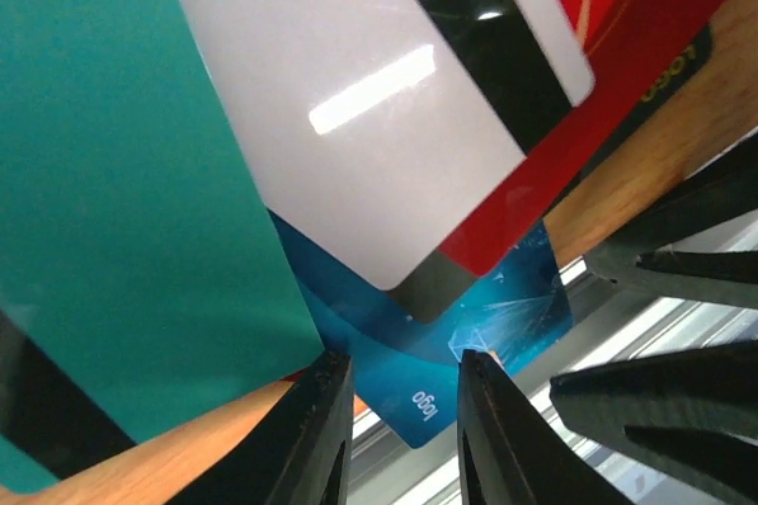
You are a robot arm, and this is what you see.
Of the teal card @ column 145, row 273 and the blue card @ column 512, row 314, is the blue card @ column 512, row 314 the one that isn't nearer the camera? yes
If a line-scan sensor read this frame column by column starting from the left edge, which would it capture first, the teal card @ column 145, row 273 or the blue card @ column 512, row 314? the teal card
Would the blue card @ column 512, row 314 need a longer hook than the teal card @ column 145, row 273 to pull it in to the camera? yes
If someone accidentally deleted half the image and the teal card @ column 145, row 273 survived, which half went, right or left? right
